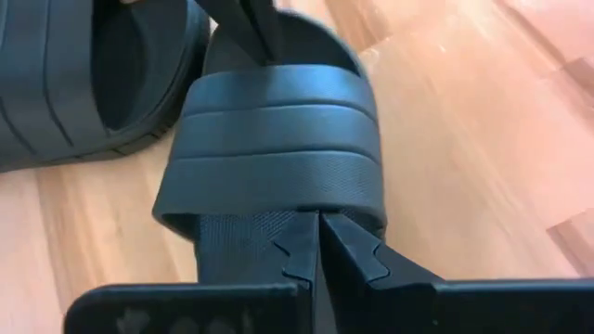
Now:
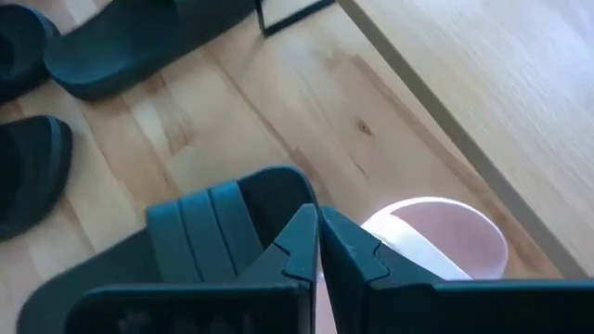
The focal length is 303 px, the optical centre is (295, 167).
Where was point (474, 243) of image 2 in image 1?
out of view
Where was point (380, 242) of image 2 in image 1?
on the gripper
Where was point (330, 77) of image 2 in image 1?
out of view
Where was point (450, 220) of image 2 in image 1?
out of view
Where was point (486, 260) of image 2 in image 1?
out of view
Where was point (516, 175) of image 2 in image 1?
out of view
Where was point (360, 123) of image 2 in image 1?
out of view
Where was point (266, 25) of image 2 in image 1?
out of view
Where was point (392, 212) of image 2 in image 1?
out of view
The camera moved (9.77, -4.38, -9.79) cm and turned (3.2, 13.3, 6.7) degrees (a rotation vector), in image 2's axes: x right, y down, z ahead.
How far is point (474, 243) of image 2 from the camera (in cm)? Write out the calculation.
Match in image 1: out of view, so can't triangulate
Estimated depth ≈ 23.2 cm
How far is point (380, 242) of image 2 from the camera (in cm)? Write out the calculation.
Match in image 1: it moves with the camera, so can't triangulate
Estimated depth ≈ 7.5 cm
